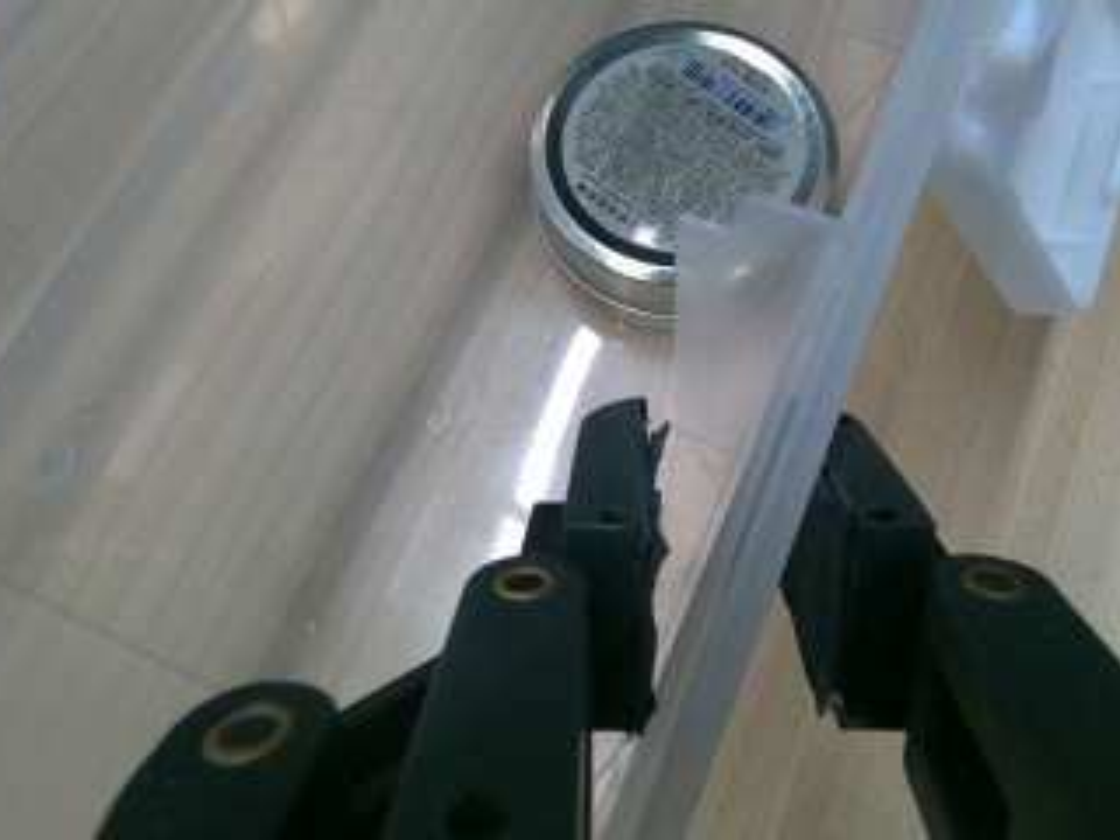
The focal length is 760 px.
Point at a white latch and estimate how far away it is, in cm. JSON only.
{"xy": [1058, 159], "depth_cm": 12.6}
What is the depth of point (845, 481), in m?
0.083
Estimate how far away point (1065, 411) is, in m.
0.173
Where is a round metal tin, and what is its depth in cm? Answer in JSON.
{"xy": [684, 141], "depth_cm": 16.6}
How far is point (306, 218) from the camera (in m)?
0.195
